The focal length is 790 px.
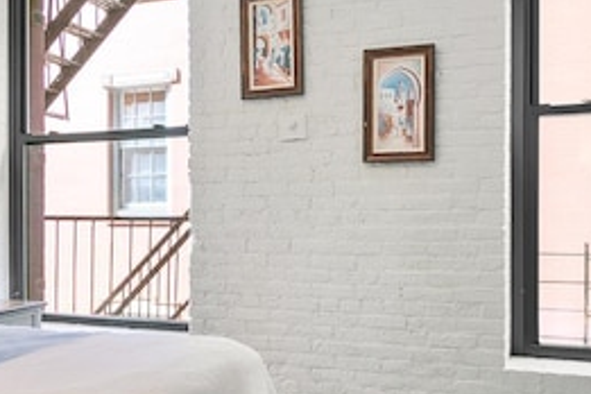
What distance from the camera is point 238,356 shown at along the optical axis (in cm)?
252

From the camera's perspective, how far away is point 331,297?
11.5 feet

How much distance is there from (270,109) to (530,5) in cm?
115

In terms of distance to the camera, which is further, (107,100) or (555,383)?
(107,100)

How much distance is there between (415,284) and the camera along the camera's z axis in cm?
341

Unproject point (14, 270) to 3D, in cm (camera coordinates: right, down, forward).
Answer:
(-161, 42, 432)

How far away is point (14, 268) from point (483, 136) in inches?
103

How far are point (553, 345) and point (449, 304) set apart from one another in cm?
51

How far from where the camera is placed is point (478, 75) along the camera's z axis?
3.37 metres

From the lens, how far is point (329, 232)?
11.6 feet

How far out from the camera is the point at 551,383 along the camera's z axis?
3.26 m

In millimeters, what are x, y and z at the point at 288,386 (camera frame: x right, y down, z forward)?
(-40, 849, 3558)

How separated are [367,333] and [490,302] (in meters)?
0.51

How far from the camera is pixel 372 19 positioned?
11.4ft

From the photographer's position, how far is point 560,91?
3543 millimetres

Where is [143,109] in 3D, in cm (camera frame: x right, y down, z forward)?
(-84, -48, 426)

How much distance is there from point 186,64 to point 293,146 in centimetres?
78

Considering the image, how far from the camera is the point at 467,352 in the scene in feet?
11.0

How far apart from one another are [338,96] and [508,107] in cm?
68

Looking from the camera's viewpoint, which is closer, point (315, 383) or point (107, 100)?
point (315, 383)

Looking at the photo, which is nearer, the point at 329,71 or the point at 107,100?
the point at 329,71
